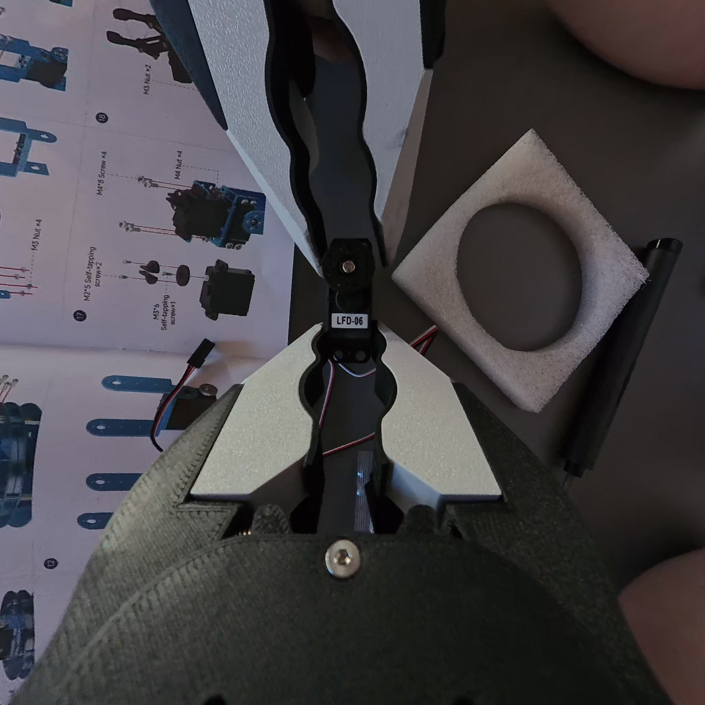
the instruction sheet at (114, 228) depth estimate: 141 mm
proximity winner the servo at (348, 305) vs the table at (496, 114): the servo
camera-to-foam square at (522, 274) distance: 182 mm
